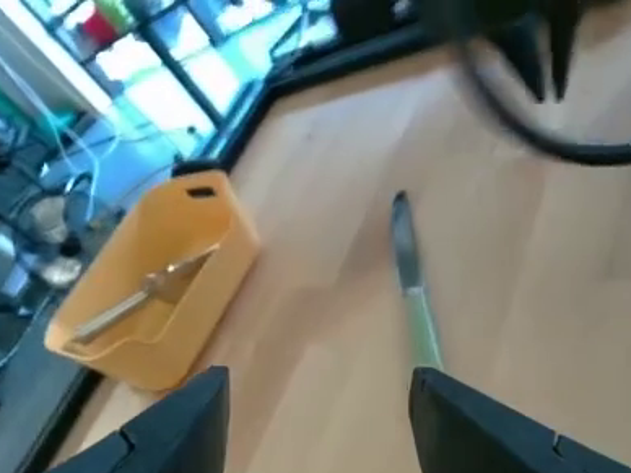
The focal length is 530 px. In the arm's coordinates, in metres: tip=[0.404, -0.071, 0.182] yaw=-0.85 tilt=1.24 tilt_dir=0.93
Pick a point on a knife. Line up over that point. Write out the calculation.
Knife: at (404, 238)
Going straight down, the gripper lands: below the image
Error right in the image ≈ -0.001 m
Error up in the image ≈ 0.261 m
Image right, in the arm's axes = (cos(yaw), sin(yaw)) = (cos(-0.85), sin(-0.85)) = (0.660, -0.751)
Image up, in the arm's axes = (-sin(yaw), cos(yaw)) = (0.751, 0.660)
Move = error right × image right + error up × image up = -0.001 × (0.660, -0.751) + 0.261 × (0.751, 0.660) = (0.195, 0.173) m
New position = tip + move = (0.404, -0.071) + (0.195, 0.173) = (0.599, 0.102) m
Distance to move = √(0.195² + 0.173²) = 0.261 m
Already lined up (within 0.02 m)? 0.261 ≥ 0.02, so no
